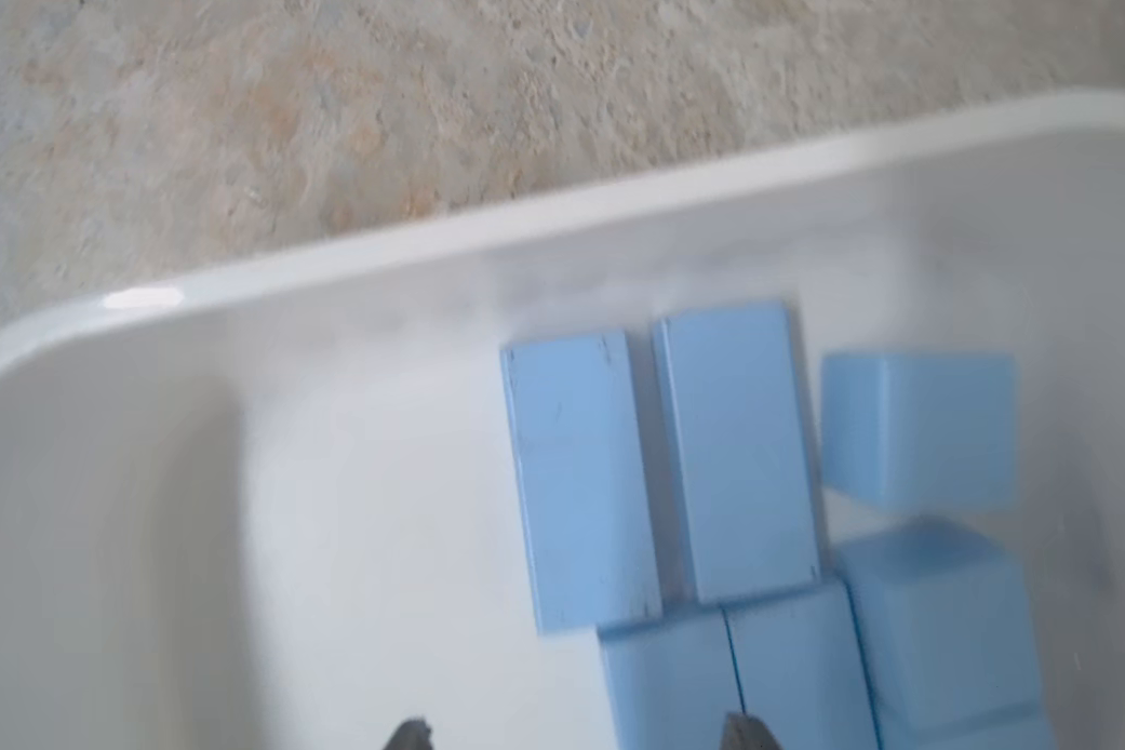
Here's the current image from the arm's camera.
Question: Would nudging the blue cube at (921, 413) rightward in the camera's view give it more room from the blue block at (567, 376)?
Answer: Yes.

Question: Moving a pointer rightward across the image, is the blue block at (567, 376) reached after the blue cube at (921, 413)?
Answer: No.

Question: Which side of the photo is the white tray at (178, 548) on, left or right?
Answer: Left.

